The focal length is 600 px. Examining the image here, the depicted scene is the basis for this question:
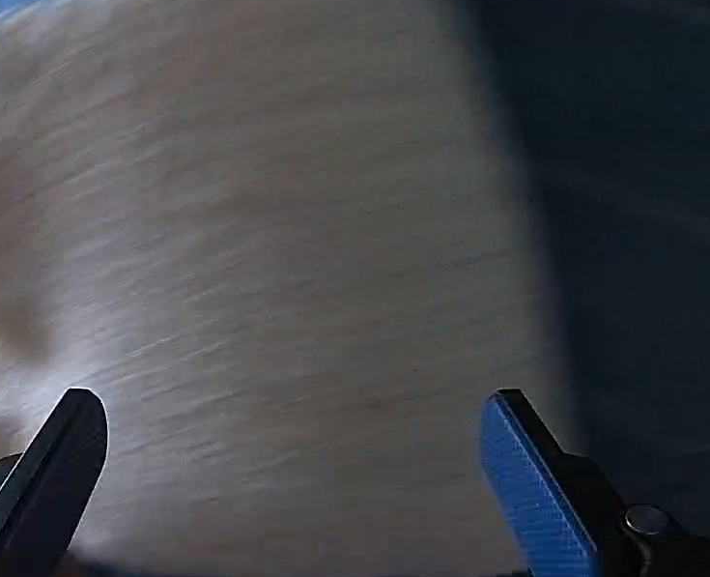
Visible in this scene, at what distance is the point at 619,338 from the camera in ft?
0.364

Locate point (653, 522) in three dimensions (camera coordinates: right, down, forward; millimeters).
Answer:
(44, 34, 73)

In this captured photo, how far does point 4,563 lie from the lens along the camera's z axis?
65 mm

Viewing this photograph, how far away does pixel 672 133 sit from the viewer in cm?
9.9

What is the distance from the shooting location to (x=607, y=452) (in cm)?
11.4

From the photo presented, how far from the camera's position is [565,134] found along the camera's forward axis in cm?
11.2

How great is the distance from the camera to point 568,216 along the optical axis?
11.4 centimetres

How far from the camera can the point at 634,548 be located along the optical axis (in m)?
0.070

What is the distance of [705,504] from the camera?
0.102 meters

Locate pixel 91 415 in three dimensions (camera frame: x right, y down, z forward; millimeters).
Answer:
(-49, 25, 103)

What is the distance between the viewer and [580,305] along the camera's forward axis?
115mm

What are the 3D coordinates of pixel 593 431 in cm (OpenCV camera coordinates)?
(5.1, 3.1, 11.6)
